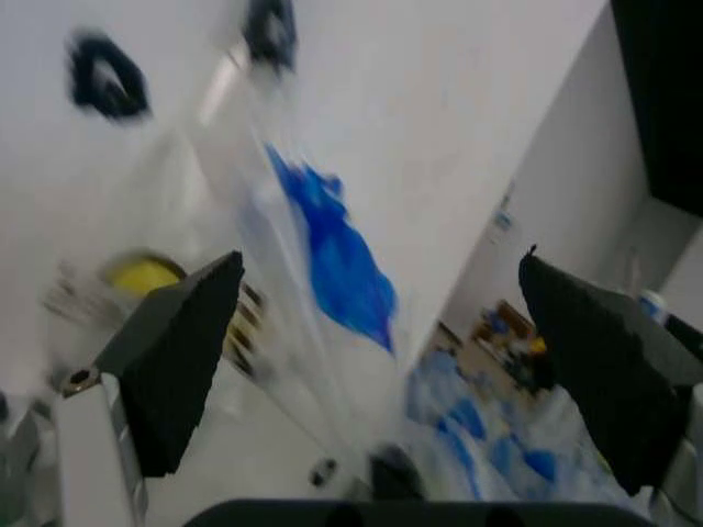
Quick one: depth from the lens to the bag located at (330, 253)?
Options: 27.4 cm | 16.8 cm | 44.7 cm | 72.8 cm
27.4 cm
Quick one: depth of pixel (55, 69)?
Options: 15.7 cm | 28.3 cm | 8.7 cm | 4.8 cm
28.3 cm
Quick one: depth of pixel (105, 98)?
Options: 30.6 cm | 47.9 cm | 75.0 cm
30.6 cm
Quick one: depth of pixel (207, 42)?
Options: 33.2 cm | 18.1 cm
33.2 cm
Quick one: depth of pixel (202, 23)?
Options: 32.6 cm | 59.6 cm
32.6 cm
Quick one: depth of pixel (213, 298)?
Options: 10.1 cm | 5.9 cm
10.1 cm
